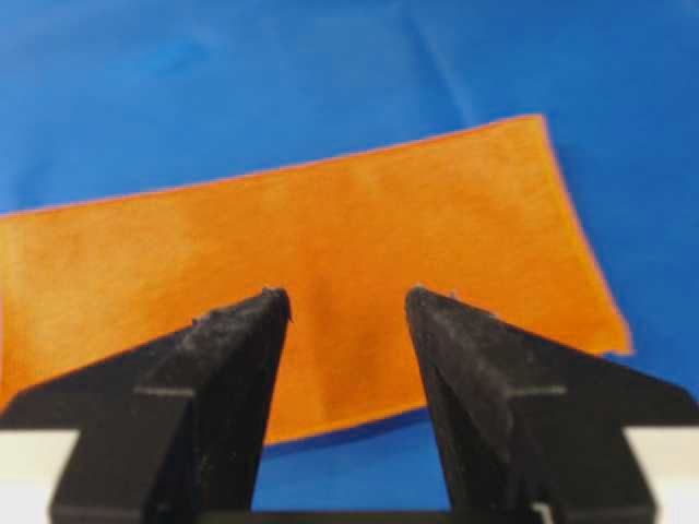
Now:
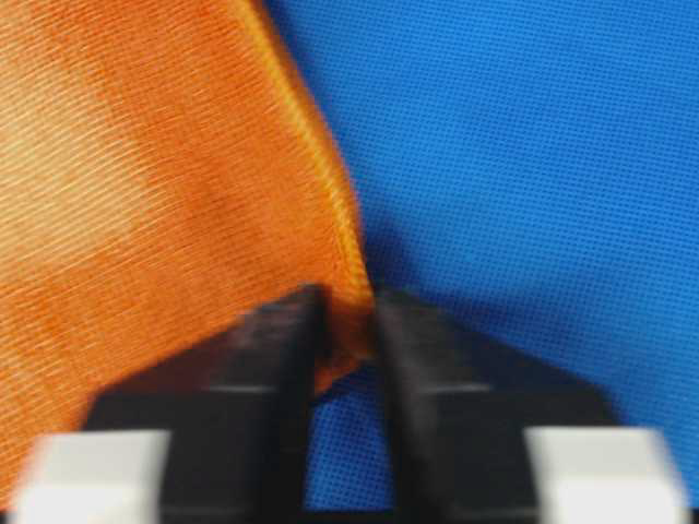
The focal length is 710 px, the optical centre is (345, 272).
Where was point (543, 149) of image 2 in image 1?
out of view
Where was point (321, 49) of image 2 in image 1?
[597, 223]
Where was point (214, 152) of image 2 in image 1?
[543, 257]
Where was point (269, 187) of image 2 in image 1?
[569, 279]
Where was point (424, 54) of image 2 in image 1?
[651, 236]
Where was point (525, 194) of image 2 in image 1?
out of view
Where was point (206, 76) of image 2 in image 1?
[543, 223]
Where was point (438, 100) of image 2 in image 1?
[656, 259]
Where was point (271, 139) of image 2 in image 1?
[572, 257]
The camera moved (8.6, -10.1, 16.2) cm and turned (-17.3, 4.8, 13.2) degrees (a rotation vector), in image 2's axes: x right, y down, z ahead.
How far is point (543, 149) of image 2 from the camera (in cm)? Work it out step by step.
Same point in image 1: out of view, so can't triangulate
Depth ≈ 17.9 cm
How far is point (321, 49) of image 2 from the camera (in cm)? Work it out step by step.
Same point in image 1: (597, 223)
Lens distortion: small
Corrected for the turn = (597, 223) rotated by (17.3, -4.8, -13.2) degrees = (505, -53)
Disparity in x = 505 - 321 = 184 px
Pixels from centre = 505 - 345 = 160 px
Depth = (focal length · move right - pixels from centre · move ahead) / disparity = (710 · 8.6 - 160 · 16.2) / 184 = (6106 - 2592) / 184 = 3514 / 184 = 19.1 cm
